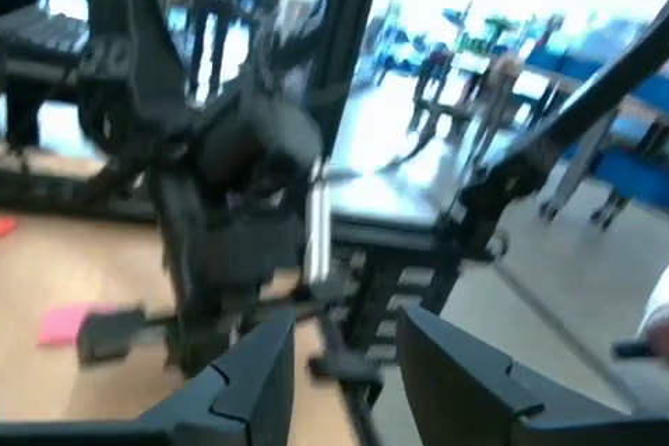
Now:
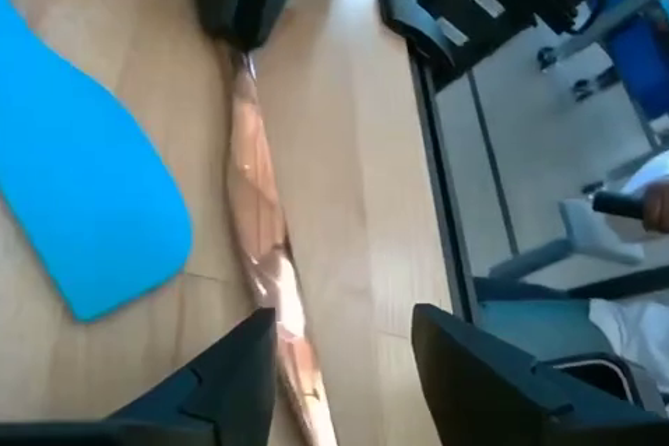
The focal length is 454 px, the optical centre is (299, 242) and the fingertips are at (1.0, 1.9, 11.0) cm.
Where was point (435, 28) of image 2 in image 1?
[364, 367]
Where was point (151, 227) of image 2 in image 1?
out of view
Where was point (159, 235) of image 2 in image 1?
out of view
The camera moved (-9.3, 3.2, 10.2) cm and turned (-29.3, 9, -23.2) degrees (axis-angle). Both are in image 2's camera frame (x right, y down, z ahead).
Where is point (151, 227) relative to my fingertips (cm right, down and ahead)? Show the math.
Same point in image 1: out of view, so can't triangulate
Estimated depth ≈ 11.3 cm
Right of the camera = (x - centre x) · depth / focal length = (151 - 299) · 11.3 / 454 = -3.7 cm
Down from the camera = (y - centre y) · depth / focal length = (227 - 242) · 11.3 / 454 = -0.4 cm
From the fingertips = (right, down, depth) - fingertips = (-3.7, -0.4, 11.3) - (1.0, 1.9, 11.0) = (-4.7, -2.3, 0.3) cm
Between the fingers? no
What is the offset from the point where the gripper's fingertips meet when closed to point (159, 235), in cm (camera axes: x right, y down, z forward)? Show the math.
Same point in image 1: out of view, so can't triangulate
Estimated depth ≈ 11.3 cm
Right of the camera = (x - centre x) · depth / focal length = (159 - 299) · 11.3 / 454 = -3.5 cm
Down from the camera = (y - centre y) · depth / focal length = (235 - 242) · 11.3 / 454 = -0.2 cm
From the fingertips = (right, down, depth) - fingertips = (-3.5, -0.2, 11.3) - (1.0, 1.9, 11.0) = (-4.5, -2.1, 0.3) cm
Between the fingers? no
